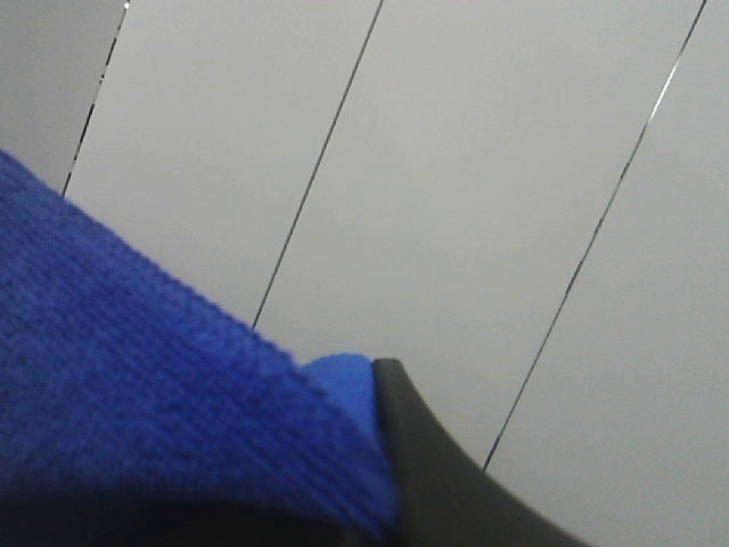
camera to the spot at pixel (492, 288) distance pls
(Unit: cm)
=> 81.5 cm
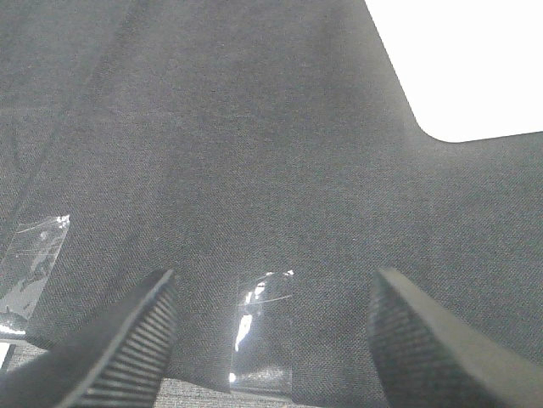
camera to the spot at pixel (70, 136) distance pls
(Unit: cm)
=> 46.2 cm
